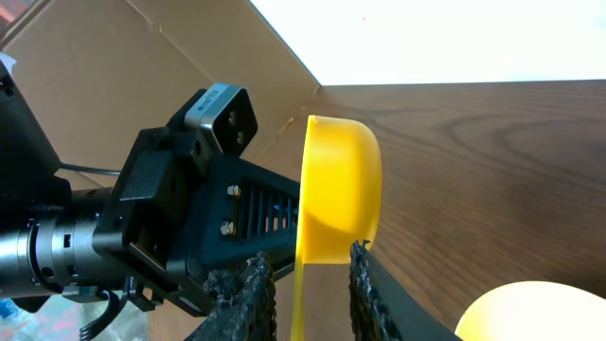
> Am I right that point <401, 243> is closer to the camera than point <137, 40>, or not?
A) Yes
B) No
A) Yes
> Checking: how far is point <565, 206> from point <587, 26>?
A) 3.7 inches
B) 8.1 inches
B) 8.1 inches
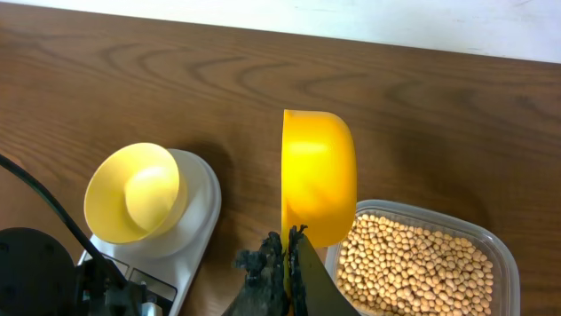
> Am I right that point <280, 150> is closer to the camera than point <201, 90>, or not?
A) Yes
B) No
A) Yes
> Checking: how far is point <336, 280> from point <175, 81>?
A) 16.0 inches
B) 32.9 inches
A) 16.0 inches
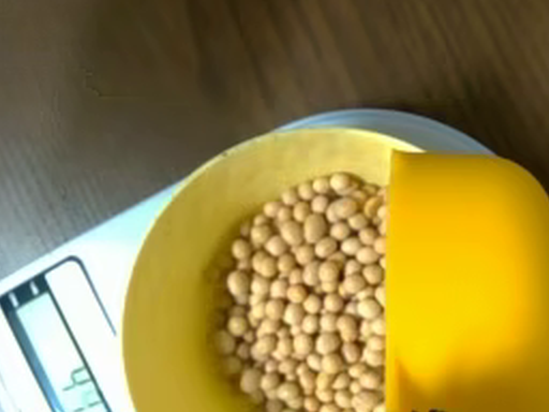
> Checking: how far is point <277, 312> from point <279, 275>?
A) 1.1 inches
B) 0.5 inches
B) 0.5 inches
